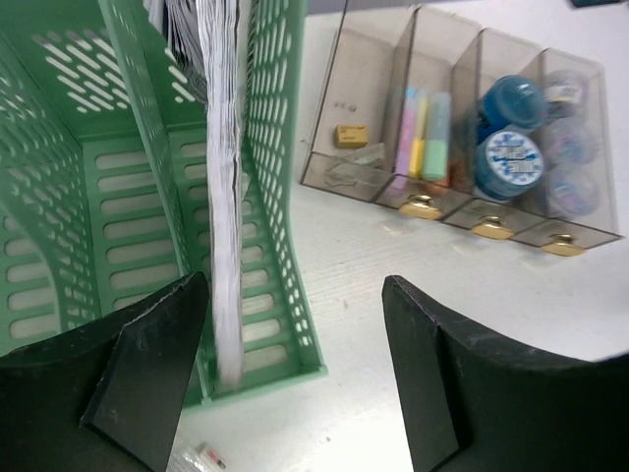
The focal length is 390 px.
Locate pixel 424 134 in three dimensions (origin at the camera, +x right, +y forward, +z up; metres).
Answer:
(0.128, 0.422, 0.116)

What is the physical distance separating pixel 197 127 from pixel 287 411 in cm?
28.2

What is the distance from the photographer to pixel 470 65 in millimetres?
436

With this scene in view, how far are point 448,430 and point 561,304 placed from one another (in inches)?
16.34

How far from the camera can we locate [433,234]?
41.2 centimetres

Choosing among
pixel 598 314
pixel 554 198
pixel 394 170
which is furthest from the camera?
pixel 598 314

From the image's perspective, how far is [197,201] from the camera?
0.372 m

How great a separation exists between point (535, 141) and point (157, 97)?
37.5 centimetres

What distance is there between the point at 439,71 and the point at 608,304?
335 millimetres

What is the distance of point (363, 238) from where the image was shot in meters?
0.396

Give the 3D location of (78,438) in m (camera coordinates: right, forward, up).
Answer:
(-0.042, 0.070, -0.037)

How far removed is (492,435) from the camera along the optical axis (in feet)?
0.211

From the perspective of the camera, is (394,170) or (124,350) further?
(394,170)

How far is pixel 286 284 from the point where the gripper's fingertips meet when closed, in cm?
18.8

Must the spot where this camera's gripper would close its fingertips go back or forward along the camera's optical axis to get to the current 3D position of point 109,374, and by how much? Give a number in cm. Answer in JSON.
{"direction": "back", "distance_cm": 7.0}

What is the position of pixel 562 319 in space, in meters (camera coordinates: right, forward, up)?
(0.274, 0.409, -0.085)

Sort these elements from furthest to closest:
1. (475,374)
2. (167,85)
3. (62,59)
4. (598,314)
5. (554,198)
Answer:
(598,314) → (554,198) → (167,85) → (62,59) → (475,374)

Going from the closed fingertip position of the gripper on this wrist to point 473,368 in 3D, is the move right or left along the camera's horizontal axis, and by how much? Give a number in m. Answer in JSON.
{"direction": "right", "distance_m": 0.035}

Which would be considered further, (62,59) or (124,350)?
(62,59)

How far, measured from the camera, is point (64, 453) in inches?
2.73

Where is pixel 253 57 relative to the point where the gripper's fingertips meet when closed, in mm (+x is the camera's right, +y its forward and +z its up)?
(-34, 133, 151)

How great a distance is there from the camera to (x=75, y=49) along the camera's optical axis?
265 millimetres

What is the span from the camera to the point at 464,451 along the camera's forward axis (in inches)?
2.98

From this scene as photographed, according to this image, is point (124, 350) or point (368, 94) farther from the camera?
point (368, 94)

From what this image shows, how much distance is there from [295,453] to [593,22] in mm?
710

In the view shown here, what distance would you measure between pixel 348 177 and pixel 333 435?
0.761ft

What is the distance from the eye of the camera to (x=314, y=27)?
46.8 cm
